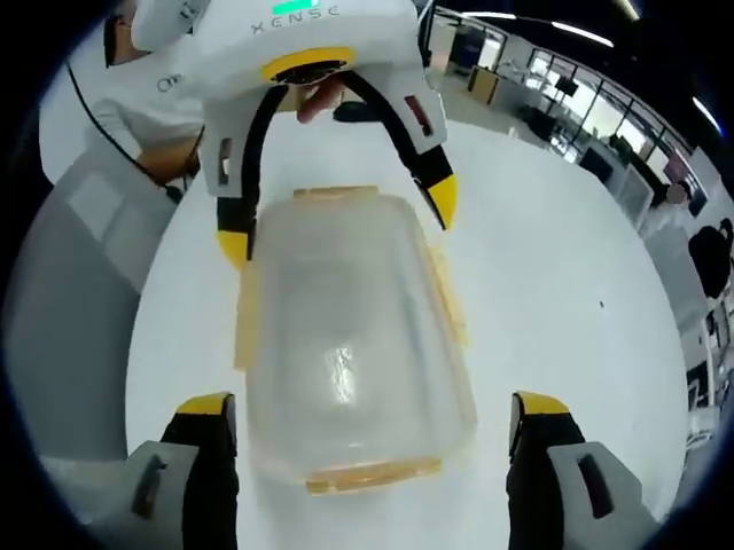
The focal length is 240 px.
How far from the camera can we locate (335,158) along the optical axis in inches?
12.15

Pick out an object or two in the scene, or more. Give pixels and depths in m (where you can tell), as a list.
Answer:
- white shirt (126, 115)
- container (344, 344): 0.180 m

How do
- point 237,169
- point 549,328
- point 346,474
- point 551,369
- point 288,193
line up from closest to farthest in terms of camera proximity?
point 237,169
point 346,474
point 551,369
point 549,328
point 288,193

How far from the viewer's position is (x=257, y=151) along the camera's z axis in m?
0.104

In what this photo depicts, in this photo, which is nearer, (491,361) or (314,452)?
(314,452)

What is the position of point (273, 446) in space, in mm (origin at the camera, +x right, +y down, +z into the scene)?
(-69, 117, 134)

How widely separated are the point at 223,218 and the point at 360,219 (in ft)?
0.491

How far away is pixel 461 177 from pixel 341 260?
239mm

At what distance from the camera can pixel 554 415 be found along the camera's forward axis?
0.064m

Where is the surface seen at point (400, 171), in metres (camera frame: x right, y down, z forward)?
(0.041, -0.153, 0.307)

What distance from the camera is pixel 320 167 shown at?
0.294 meters

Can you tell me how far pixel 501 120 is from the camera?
277.4 cm

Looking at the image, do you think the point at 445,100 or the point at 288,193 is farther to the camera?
the point at 445,100

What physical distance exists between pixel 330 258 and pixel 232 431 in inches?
6.60

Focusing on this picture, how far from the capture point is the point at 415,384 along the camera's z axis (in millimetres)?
169

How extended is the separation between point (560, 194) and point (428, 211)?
1.210 ft

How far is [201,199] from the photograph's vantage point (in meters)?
0.249

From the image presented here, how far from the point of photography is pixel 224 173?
0.339ft
